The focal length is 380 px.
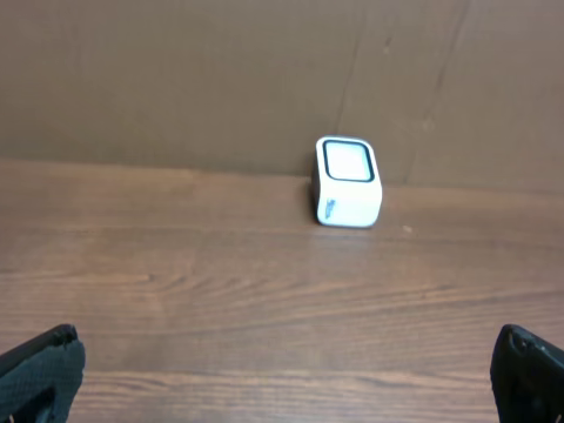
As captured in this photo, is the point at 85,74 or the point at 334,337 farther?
the point at 85,74

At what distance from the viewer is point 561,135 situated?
0.673 metres

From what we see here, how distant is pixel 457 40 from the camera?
56.7cm

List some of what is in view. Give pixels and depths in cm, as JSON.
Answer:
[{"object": "cardboard wall", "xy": [186, 71], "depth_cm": 56.7}]

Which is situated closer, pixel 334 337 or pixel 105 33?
pixel 334 337

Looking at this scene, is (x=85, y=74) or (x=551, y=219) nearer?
(x=85, y=74)

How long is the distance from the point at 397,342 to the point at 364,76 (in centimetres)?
39.0

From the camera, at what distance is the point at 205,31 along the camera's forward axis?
0.536 m

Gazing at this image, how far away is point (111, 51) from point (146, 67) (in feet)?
0.173

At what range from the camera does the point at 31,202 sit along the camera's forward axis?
0.513 m

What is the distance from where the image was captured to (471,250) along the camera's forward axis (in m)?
0.558

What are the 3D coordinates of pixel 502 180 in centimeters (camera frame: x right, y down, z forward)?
(40.8, -5.8, 71.8)

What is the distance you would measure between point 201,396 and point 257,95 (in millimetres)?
436

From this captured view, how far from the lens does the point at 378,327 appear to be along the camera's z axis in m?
0.418

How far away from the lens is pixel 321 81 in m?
0.589

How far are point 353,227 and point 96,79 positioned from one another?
17.50 inches

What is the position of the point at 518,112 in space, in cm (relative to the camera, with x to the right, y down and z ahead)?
(39.2, -16.5, 64.2)

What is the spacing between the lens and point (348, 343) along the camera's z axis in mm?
395
